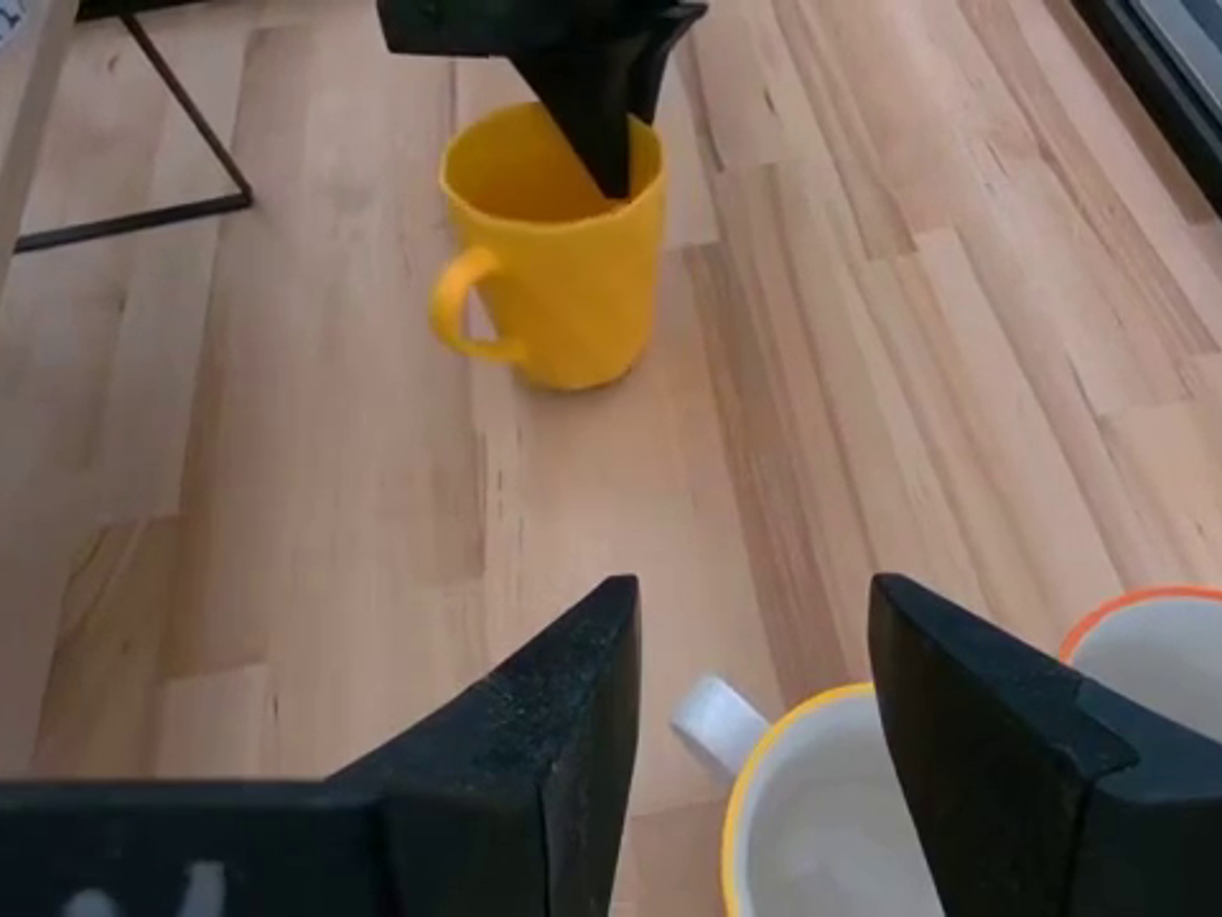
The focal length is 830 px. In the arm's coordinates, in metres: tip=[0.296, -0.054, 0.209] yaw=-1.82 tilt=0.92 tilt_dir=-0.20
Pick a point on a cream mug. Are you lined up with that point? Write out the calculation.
Cream mug: pixel (833, 813)
Where the gripper would land if lowered straight down: (760, 780)
Gap right in the picture: about 0.028 m
Gap up in the picture: about 0.008 m, ignoring height (the point only appears below the landing spot because of the viewpoint)
Picture right, in the arm's axes = (cos(yaw), sin(yaw)) = (cos(-1.82), sin(-1.82)) = (-0.247, -0.969)
Picture up, in the arm's axes = (-sin(yaw), cos(yaw)) = (0.969, -0.247)
Move = gap right * picture right + gap up * picture up = 0.028 * (-0.247, -0.969) + 0.008 * (0.969, -0.247) = (0.001, -0.029) m
Goal = tip + move = (0.296, -0.054) + (0.001, -0.029) = (0.297, -0.083) m
Length of the move = sqrt(0.001^2 + (-0.029)^2) = 0.029 m
Lined up (within 0.02 m)? 0.029 >= 0.02, so no
